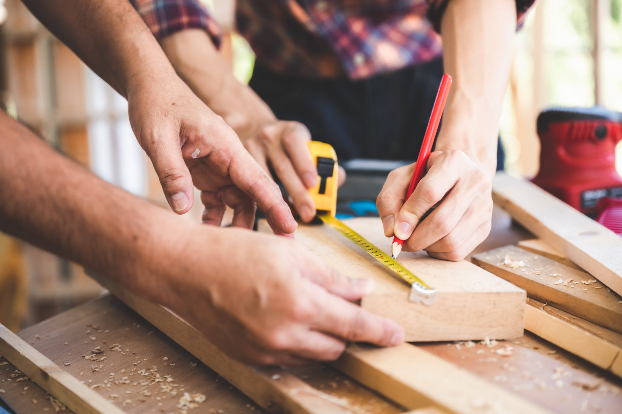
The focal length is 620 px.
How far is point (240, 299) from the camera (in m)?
0.397
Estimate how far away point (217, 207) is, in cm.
62.2
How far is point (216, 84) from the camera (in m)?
0.737
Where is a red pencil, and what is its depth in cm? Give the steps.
Position in the image: (425, 149)
Endpoints: (393, 258), (448, 74)
Size in the image = √((448 − 393)² + (258 − 74)²) = 192 px
Real size ≈ 16.2 cm
Distance = focal length × real size / size in the image = 620 × 16.2 / 192 = 52.3 cm
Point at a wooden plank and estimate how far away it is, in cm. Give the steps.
Position in the image: (454, 285)
Endpoints: (260, 221), (521, 328)
Size in the image = √((521 − 260)² + (328 − 221)²) = 282 px
Real size ≈ 21.1 cm
Distance = focal length × real size / size in the image = 620 × 21.1 / 282 = 46.4 cm
